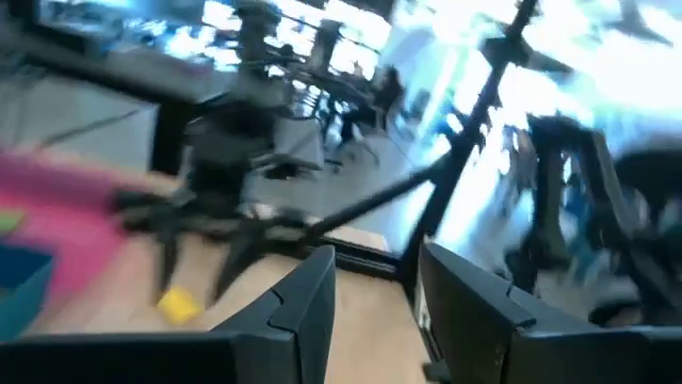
<question>The gripper tips — how far from the blue tray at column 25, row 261?
A) 41.2 centimeters B) 21.2 centimeters</question>
<answer>A</answer>
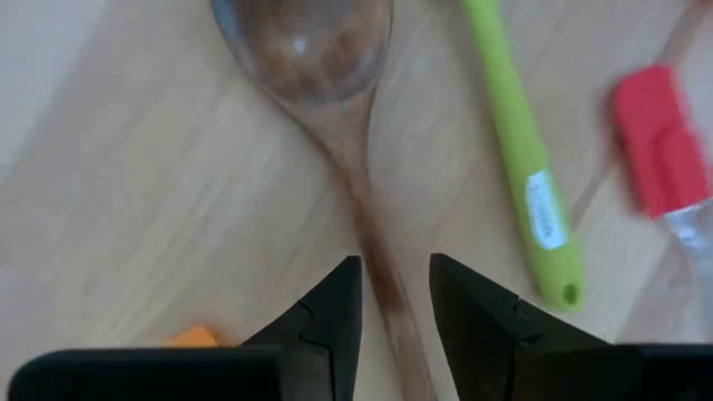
<question>The gripper tips — how far from the brown wooden spoon at column 308, row 45?
A) 7.8 centimeters B) 5.3 centimeters</question>
<answer>A</answer>
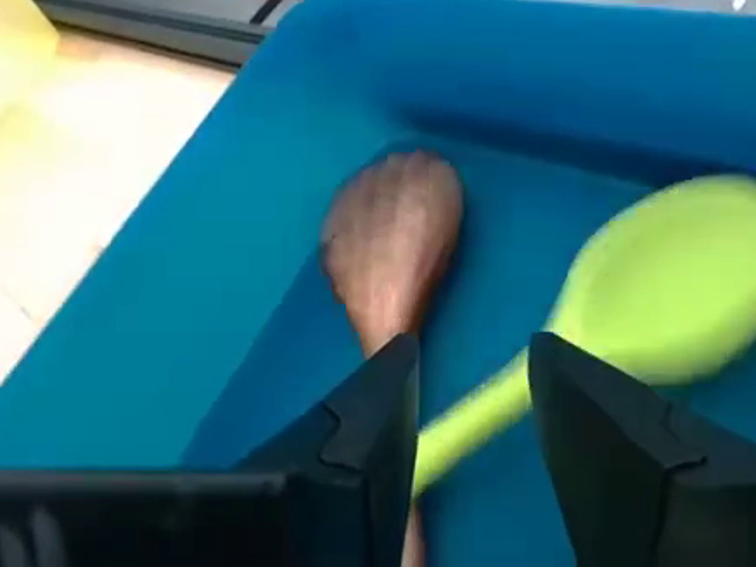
<question>The gripper tips — how far from the wooden spoon at column 393, row 218?
A) 10.1 centimeters B) 16.9 centimeters</question>
<answer>A</answer>
